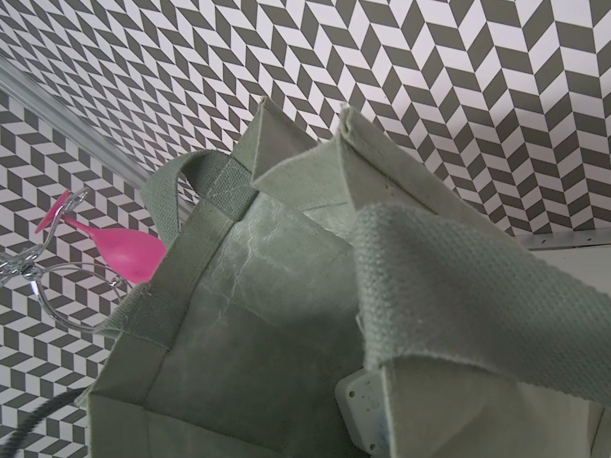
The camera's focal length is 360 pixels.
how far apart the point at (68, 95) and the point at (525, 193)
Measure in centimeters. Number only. 73.0
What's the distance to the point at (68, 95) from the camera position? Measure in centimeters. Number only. 70.9
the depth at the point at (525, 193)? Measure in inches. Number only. 15.6
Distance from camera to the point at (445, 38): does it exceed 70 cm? No.
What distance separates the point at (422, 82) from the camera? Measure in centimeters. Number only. 36.4
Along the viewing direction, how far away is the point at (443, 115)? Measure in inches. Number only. 14.9
